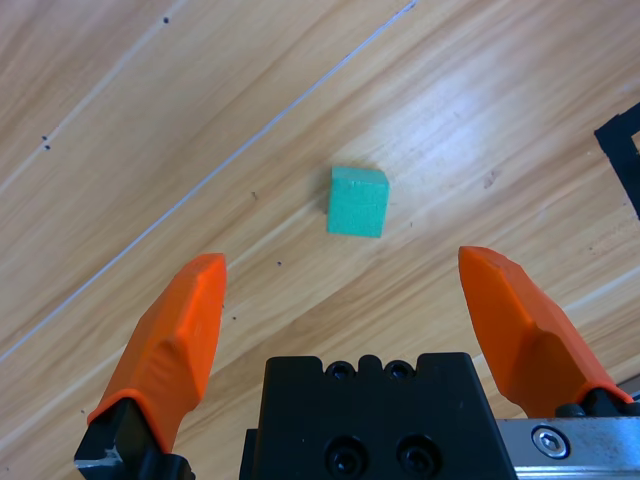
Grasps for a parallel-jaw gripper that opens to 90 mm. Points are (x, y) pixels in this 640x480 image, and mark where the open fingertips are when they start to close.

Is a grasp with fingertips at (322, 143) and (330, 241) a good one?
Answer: Yes

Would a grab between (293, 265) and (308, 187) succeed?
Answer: No

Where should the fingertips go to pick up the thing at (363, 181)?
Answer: [[314, 192], [394, 200]]

